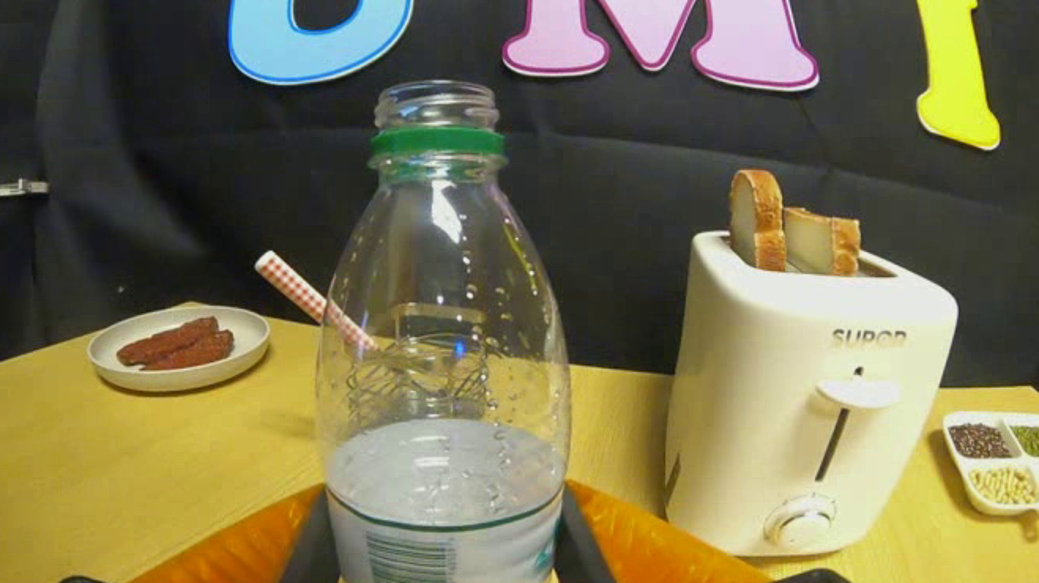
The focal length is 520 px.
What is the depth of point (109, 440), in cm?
31.5
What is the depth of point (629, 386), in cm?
41.7
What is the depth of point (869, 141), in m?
0.382
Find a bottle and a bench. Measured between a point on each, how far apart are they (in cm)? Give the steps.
Bottle: at (445, 405), depth ≈ 9.8 cm
Bench: at (59, 453), depth ≈ 28.6 cm
Difference in the image plane ≈ 31.7 cm
Depth difference = 28.6 − 9.8 = 18.8 cm
Straight-line distance = √(difference in the image plane² + depth difference²) = √(31.7² + 18.8²) = 36.9 cm
